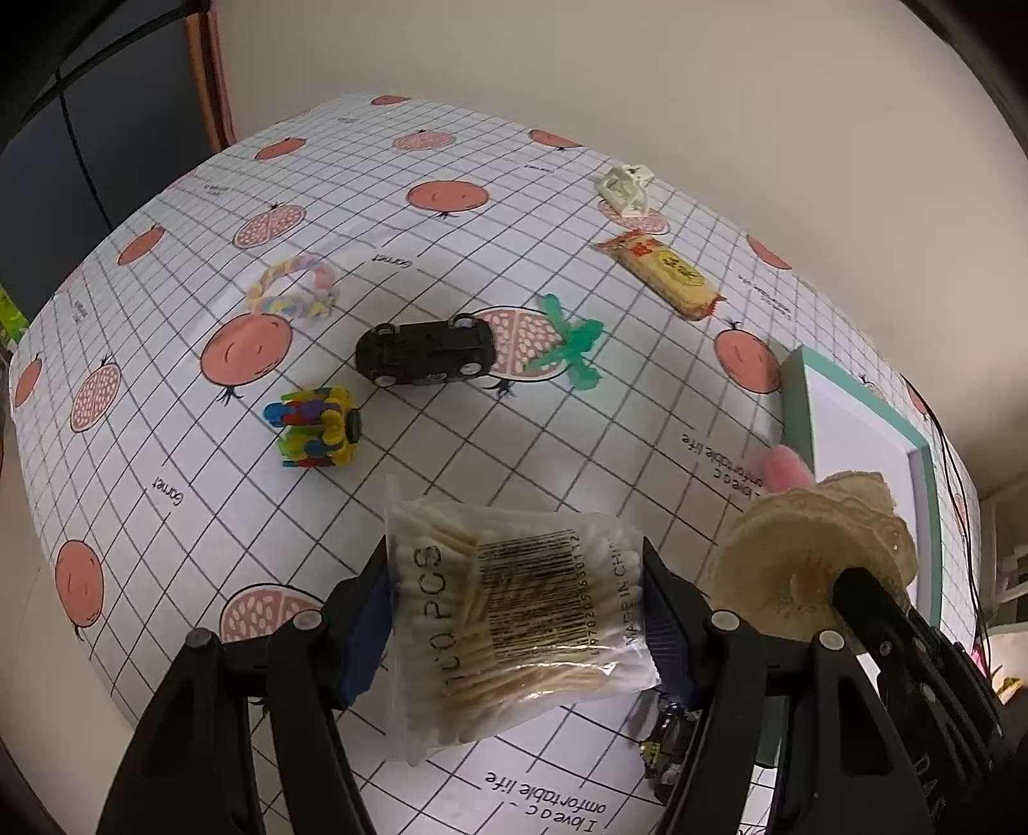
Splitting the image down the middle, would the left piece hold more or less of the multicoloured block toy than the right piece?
More

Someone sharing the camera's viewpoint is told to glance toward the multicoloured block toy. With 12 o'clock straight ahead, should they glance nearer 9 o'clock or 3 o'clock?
9 o'clock

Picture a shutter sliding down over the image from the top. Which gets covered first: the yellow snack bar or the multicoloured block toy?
The yellow snack bar

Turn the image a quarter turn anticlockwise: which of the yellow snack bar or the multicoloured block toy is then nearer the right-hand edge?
The multicoloured block toy

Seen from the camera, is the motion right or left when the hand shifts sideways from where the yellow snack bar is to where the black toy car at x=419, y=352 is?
Left

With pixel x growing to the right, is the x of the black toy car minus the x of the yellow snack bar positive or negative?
Negative

